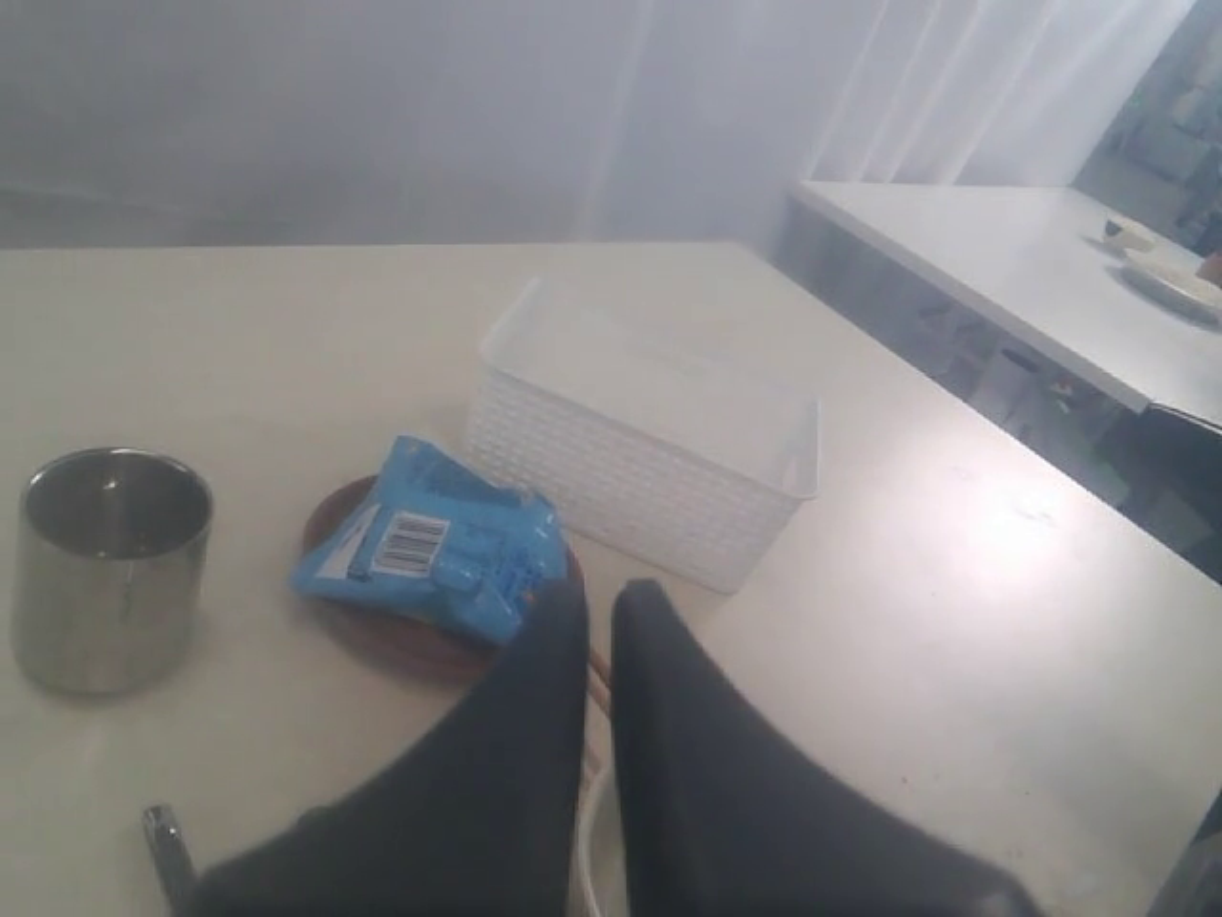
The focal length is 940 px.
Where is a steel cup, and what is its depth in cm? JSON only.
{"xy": [113, 575], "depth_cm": 35.3}
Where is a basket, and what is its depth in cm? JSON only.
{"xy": [631, 488], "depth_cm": 55.5}
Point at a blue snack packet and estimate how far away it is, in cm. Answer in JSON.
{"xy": [434, 558], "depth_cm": 44.5}
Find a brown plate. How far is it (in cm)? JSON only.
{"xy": [411, 652], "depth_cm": 44.5}
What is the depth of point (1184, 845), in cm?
52.7
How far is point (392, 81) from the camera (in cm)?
98.0
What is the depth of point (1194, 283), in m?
1.684
